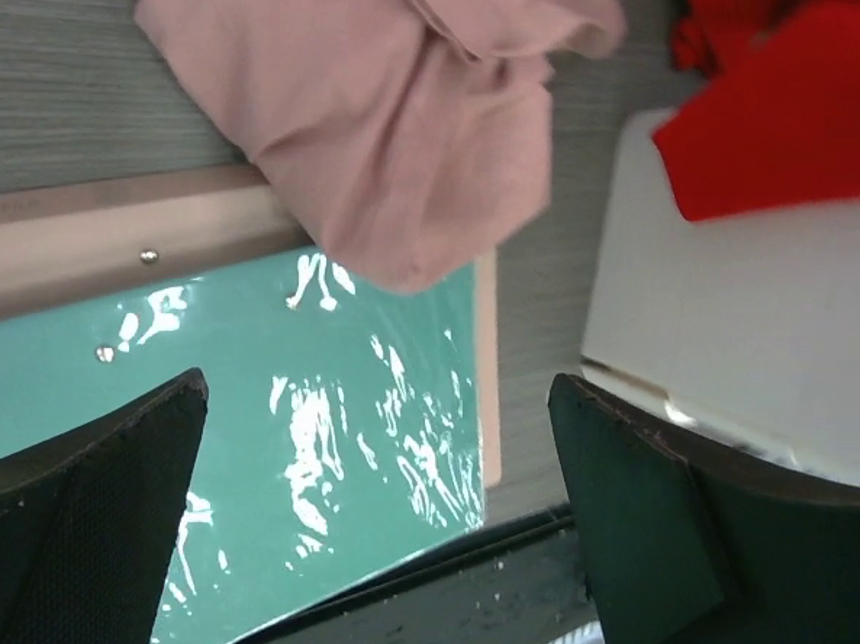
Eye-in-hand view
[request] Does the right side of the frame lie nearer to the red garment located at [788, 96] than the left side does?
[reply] yes
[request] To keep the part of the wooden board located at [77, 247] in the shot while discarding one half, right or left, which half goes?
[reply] right
